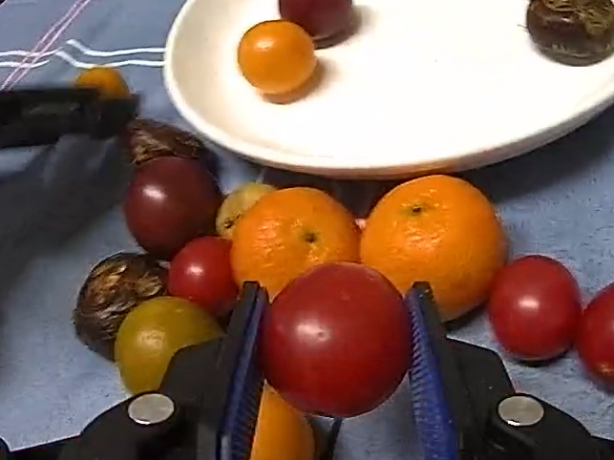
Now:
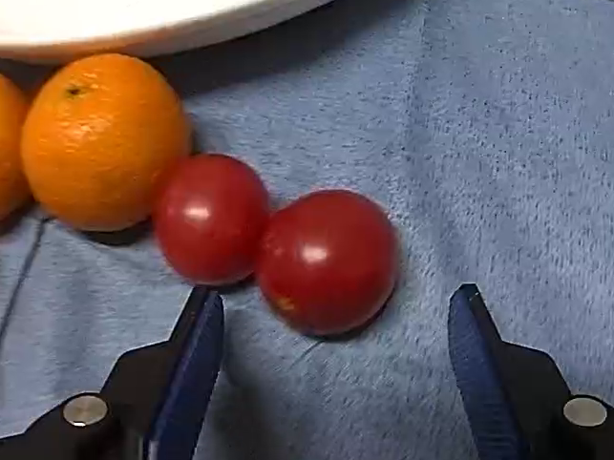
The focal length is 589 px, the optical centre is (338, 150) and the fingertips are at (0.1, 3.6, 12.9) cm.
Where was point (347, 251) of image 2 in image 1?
out of view
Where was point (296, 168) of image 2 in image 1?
[585, 261]
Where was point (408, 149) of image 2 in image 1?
out of view
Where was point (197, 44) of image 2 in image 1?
[495, 162]
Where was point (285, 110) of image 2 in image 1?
[569, 212]
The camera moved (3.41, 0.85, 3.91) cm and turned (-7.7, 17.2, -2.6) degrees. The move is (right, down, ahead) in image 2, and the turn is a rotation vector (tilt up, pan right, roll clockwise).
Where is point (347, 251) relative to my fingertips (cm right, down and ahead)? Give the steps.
In image 1: out of view, so can't triangulate
Depth by eye ≈ 11.5 cm
Right of the camera = (x - centre x) * depth / focal length = (347 - 338) * 11.5 / 589 = 0.2 cm
Down from the camera = (y - centre y) * depth / focal length = (251 - 150) * 11.5 / 589 = 2.0 cm
From the fingertips = (right, down, depth) - fingertips = (0.2, 2.0, 11.5) - (0.1, 3.6, 12.9) = (0.1, -1.6, -1.4) cm
Between the fingers? no
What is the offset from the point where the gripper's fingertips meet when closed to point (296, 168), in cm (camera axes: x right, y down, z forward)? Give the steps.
In image 1: (585, 261)
Lens distortion: too large to triangulate
Depth by eye ≈ 15.7 cm
Right of the camera = (x - centre x) * depth / focal length = (296 - 338) * 15.7 / 589 = -1.1 cm
Down from the camera = (y - centre y) * depth / focal length = (168 - 150) * 15.7 / 589 = 0.5 cm
From the fingertips = (right, down, depth) - fingertips = (-1.1, 0.5, 15.7) - (0.1, 3.6, 12.9) = (-1.2, -3.1, 2.8) cm
Between the fingers? no
